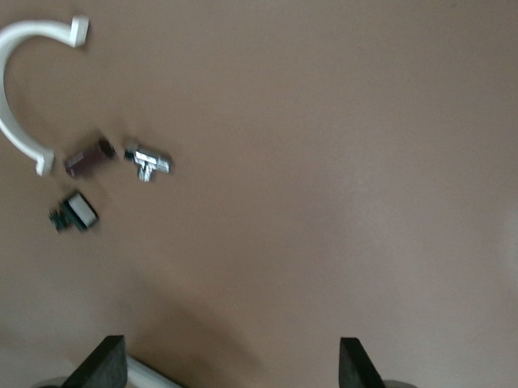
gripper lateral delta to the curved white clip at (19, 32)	Left by 25.3cm
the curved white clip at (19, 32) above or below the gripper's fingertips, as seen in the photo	Above
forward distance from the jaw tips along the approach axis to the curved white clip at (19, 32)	25.8cm
